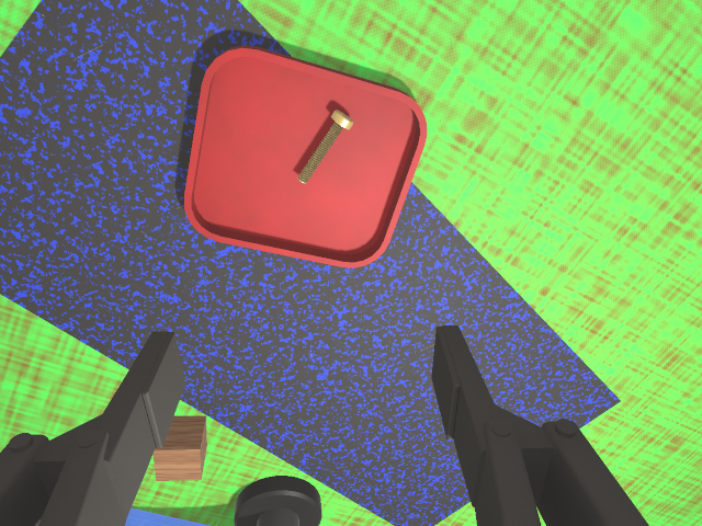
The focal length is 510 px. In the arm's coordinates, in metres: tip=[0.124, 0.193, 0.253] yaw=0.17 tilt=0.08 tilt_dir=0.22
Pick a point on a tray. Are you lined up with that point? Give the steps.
Tray: pixel (275, 141)
Spot straight below the gripper: (294, 150)
Error right in the image ≈ -0.013 m
Error up in the image ≈ 0.006 m
Image right, in the arm's axes = (cos(yaw), sin(yaw)) = (cos(0.17), sin(0.17)) = (0.986, 0.169)
Image up, in the arm's axes = (-sin(yaw), cos(yaw)) = (-0.169, 0.986)
Move = error right × image right + error up × image up = -0.013 × (0.986, 0.169) + 0.006 × (-0.169, 0.986) = (-0.014, 0.004) m
New position = tip + move = (0.124, 0.193) + (-0.014, 0.004) = (0.110, 0.197) m
Distance to move = √((-0.014)² + 0.004²) = 0.015 m
Lined up (within 0.02 m)? 0.015 < 0.02, so yes
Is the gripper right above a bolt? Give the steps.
Bolt: pixel (326, 144)
Spot straight below the gripper: (294, 150)
Error right in the image ≈ 0.021 m
Error up in the image ≈ 0.006 m
Image right, in the arm's axes = (cos(yaw), sin(yaw)) = (cos(0.17), sin(0.17)) = (0.986, 0.169)
Image up, in the arm's axes = (-sin(yaw), cos(yaw)) = (-0.169, 0.986)
Move = error right × image right + error up × image up = 0.021 × (0.986, 0.169) + 0.006 × (-0.169, 0.986) = (0.020, 0.009) m
New position = tip + move = (0.124, 0.193) + (0.020, 0.009) = (0.144, 0.202) m
Distance to move = √(0.020² + 0.009²) = 0.022 m
Lined up (within 0.02 m)? 0.022 ≥ 0.02, so no
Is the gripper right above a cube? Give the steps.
Cube: pixel (182, 450)
Spot straight below the gripper: (294, 150)
Error right in the image ≈ -0.110 m
Error up in the image ≈ -0.248 m
Image right, in the arm's axes = (cos(yaw), sin(yaw)) = (cos(0.17), sin(0.17)) = (0.986, 0.169)
Image up, in the arm's axes = (-sin(yaw), cos(yaw)) = (-0.169, 0.986)
Move = error right × image right + error up × image up = -0.110 × (0.986, 0.169) + (-0.248) × (-0.169, 0.986) = (-0.067, -0.263) m
New position = tip + move = (0.124, 0.193) + (-0.067, -0.263) = (0.057, -0.070) m
Distance to move = √((-0.067)² + (-0.263)²) = 0.271 m
Lined up (within 0.02 m)? 0.271 ≥ 0.02, so no
